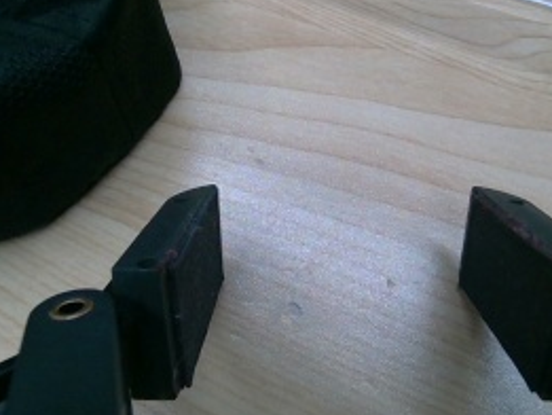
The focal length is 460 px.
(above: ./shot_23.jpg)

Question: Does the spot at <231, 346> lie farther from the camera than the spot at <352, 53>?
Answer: no

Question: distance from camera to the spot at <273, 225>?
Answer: The spot at <273, 225> sits about 125 mm away.

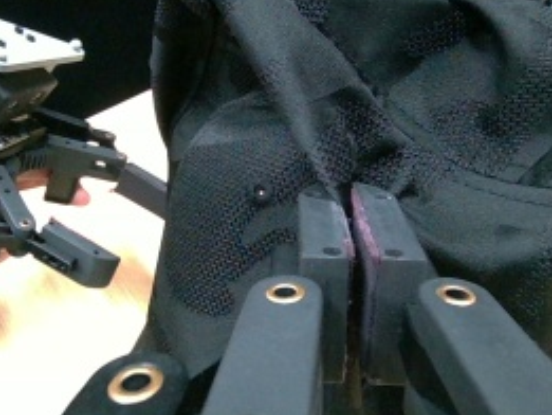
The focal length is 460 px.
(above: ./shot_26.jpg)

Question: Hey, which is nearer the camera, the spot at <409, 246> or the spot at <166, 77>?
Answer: Should be the spot at <409, 246>.

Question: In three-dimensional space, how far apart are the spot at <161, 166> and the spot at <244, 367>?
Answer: They're about 433 mm apart.

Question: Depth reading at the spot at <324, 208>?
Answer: Depth: 97 mm.

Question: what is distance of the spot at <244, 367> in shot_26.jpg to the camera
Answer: Maybe 56 mm.

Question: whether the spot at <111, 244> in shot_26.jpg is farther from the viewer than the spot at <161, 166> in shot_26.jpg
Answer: no

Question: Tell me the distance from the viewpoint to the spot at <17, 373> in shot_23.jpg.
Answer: The camera is 55 mm from the spot at <17, 373> in shot_23.jpg.

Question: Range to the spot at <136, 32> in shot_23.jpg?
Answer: Looks like 126 mm.

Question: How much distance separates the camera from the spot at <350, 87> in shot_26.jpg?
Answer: Maybe 115 mm.

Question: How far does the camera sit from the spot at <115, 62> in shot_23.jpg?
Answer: I'd say 121 mm.

